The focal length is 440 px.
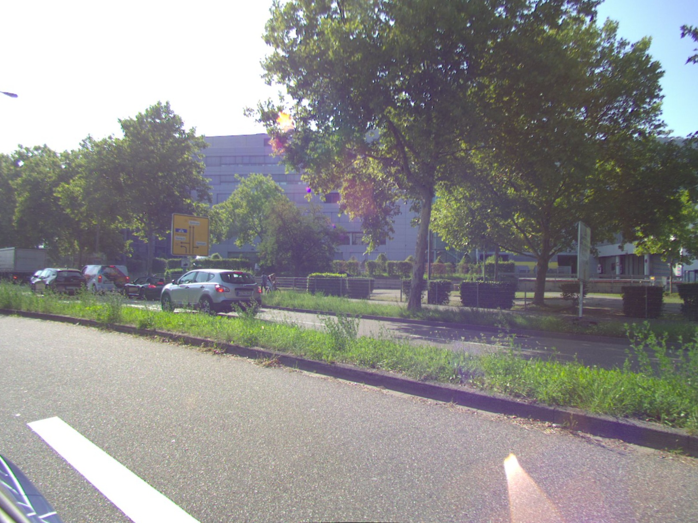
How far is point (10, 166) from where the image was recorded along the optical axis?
167 feet

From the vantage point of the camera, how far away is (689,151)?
1951 cm

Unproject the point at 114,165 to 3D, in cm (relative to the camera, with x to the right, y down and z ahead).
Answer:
(-1578, -629, 2961)

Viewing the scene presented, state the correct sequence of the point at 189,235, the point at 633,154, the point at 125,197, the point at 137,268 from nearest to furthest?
1. the point at 633,154
2. the point at 189,235
3. the point at 125,197
4. the point at 137,268

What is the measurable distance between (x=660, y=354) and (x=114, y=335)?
1159cm

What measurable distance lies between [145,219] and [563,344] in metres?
33.5

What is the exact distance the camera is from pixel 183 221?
28.9 m

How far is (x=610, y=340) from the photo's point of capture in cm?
1058

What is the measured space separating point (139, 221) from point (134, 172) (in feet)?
15.2

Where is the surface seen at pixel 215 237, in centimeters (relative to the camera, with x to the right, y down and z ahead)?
(-1142, -199, 3745)

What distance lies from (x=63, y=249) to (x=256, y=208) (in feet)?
75.1

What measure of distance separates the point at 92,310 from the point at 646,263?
6874cm

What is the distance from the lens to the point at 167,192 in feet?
113

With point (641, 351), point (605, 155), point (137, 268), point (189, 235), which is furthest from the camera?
point (137, 268)

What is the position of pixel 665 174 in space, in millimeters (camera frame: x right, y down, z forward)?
(13803, -3662, 18682)

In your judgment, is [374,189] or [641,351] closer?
[641,351]

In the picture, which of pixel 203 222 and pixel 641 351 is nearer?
pixel 641 351

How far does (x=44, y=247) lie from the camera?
52.0 metres

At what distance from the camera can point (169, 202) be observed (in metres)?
30.9

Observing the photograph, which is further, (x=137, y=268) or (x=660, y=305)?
(x=137, y=268)

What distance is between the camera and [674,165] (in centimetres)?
1842

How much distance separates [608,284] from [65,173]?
5651cm

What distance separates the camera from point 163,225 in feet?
108
